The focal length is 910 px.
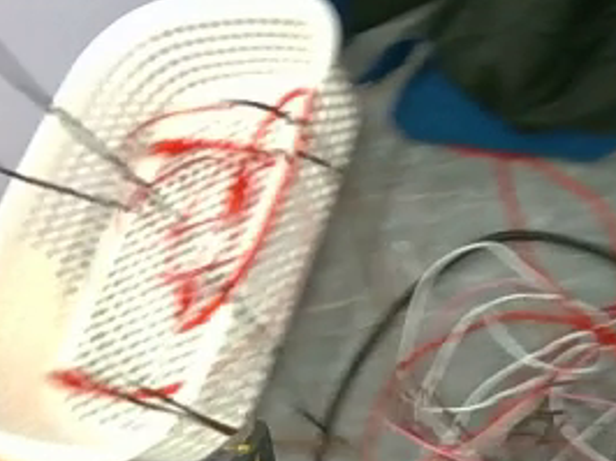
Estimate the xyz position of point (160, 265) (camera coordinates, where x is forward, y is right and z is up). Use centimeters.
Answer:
(70.8, -10.8, -2.8)

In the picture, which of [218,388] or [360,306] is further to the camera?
[360,306]

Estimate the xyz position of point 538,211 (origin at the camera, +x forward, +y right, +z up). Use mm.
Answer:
(567, 146, 12)

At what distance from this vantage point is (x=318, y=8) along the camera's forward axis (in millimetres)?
642

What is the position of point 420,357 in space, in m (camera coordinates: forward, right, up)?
(0.557, 0.070, -0.079)

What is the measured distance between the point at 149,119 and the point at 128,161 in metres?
0.039

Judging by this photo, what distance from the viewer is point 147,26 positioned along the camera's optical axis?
2.449ft

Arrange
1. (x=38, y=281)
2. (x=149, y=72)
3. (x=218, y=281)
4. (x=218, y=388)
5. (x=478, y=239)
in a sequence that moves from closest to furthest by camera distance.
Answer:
(x=218, y=388) → (x=478, y=239) → (x=218, y=281) → (x=38, y=281) → (x=149, y=72)

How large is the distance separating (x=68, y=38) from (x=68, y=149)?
0.669 ft

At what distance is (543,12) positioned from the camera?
1.565 ft

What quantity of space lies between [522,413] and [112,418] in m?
0.301

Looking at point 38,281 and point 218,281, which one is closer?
point 218,281

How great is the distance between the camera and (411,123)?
63.7 centimetres

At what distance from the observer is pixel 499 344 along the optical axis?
53.3 cm

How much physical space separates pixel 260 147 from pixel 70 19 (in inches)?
11.81

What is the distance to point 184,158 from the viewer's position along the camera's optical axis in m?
0.755

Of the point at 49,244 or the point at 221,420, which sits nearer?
the point at 221,420

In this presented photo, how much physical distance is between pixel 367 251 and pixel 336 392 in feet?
0.338

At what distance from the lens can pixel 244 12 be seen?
70.6 centimetres

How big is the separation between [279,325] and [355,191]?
0.387ft

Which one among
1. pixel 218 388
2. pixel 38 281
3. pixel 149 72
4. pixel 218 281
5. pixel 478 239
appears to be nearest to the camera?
pixel 218 388

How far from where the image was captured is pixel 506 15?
0.500m

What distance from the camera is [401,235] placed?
0.614m
